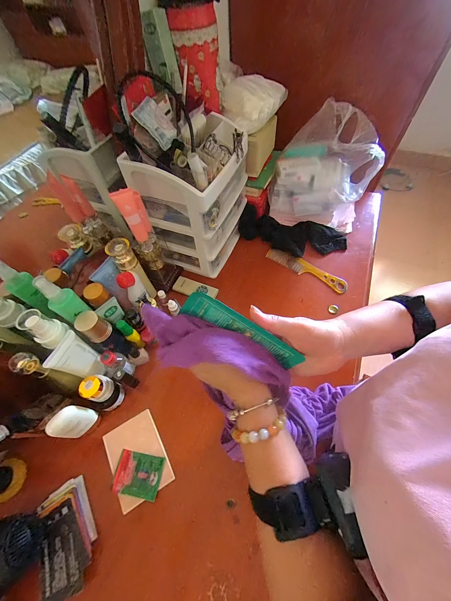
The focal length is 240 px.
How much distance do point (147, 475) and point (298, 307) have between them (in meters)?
0.429

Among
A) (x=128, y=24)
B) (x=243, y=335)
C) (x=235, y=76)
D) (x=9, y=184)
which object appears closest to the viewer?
(x=243, y=335)

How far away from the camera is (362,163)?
18.51 inches

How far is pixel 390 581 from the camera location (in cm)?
13.8

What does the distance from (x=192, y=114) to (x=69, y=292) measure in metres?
0.384

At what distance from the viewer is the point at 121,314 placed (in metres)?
0.448

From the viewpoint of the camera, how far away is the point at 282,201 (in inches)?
25.44

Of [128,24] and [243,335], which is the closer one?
[243,335]

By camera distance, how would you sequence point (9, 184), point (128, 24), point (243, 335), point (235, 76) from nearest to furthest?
point (243, 335)
point (128, 24)
point (235, 76)
point (9, 184)

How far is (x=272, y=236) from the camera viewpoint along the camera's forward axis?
0.643m

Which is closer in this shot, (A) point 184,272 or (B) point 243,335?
(B) point 243,335

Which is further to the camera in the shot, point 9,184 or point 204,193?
point 9,184

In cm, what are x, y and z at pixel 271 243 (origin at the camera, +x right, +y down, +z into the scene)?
(12.3, -15.3, 62.8)

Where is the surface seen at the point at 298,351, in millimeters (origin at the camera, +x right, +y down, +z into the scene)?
(80, 57, 260)

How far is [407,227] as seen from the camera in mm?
1794

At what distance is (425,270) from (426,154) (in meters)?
0.915

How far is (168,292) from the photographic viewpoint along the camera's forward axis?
1.859 ft

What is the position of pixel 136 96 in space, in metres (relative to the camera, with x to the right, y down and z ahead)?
(-0.160, -0.367, 0.423)

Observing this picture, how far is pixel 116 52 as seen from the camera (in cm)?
37.4

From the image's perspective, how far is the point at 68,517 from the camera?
350 millimetres

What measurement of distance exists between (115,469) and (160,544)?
0.126 metres

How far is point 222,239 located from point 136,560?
57.3 centimetres

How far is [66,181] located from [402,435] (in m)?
0.598
